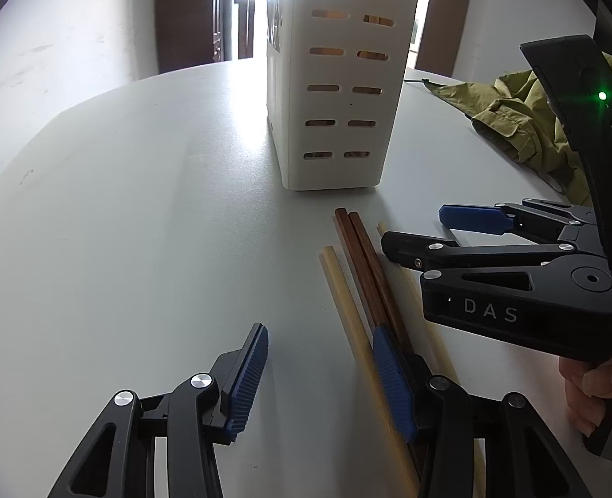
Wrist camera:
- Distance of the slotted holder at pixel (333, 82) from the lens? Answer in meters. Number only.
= 0.138
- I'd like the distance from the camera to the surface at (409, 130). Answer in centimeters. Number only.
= 30.8
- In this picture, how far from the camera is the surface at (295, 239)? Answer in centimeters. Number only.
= 17.1
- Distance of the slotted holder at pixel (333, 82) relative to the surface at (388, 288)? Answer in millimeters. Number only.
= 122
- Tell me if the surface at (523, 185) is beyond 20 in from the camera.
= no
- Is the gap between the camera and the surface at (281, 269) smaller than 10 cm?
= no
